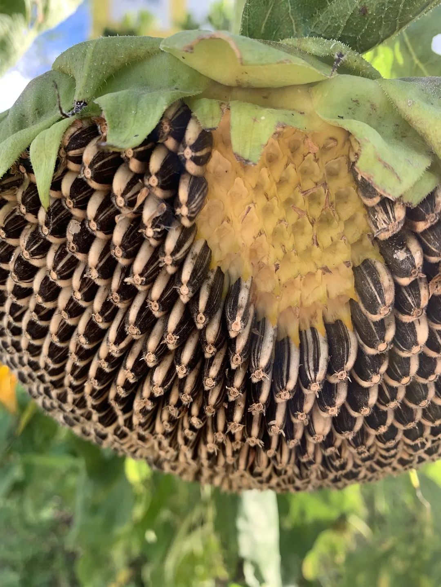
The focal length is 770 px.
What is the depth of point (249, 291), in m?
0.153
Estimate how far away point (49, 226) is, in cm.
15.4
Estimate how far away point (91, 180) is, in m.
0.147
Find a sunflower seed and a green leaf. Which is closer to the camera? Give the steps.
Sunflower seed: pixel (193, 270), depth ≈ 14.9 cm
Green leaf: pixel (244, 60), depth ≈ 12.5 cm
Compare the depths: 12.5 < 14.9
Closer to the camera: green leaf
